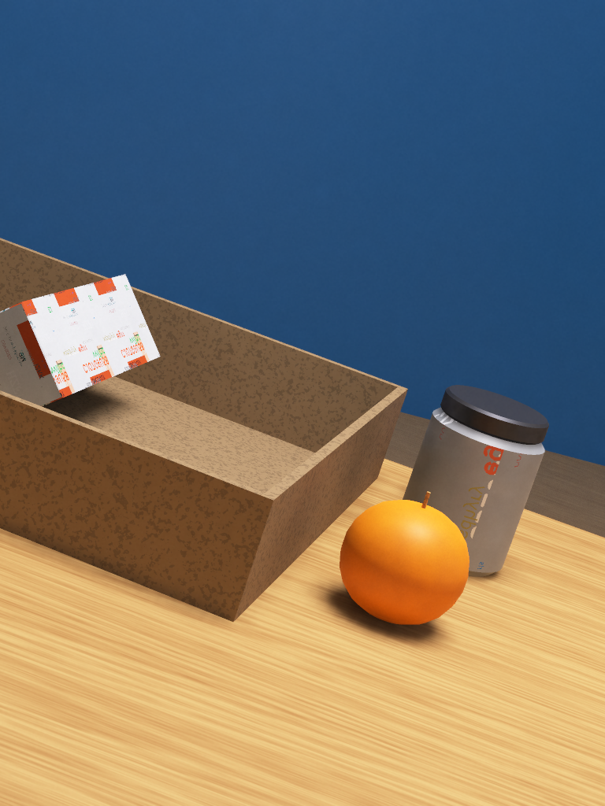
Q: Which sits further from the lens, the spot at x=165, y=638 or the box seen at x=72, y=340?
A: The box seen at x=72, y=340.
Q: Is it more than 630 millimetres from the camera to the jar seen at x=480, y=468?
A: Yes.
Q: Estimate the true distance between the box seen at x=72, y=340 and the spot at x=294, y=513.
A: About 225 millimetres.
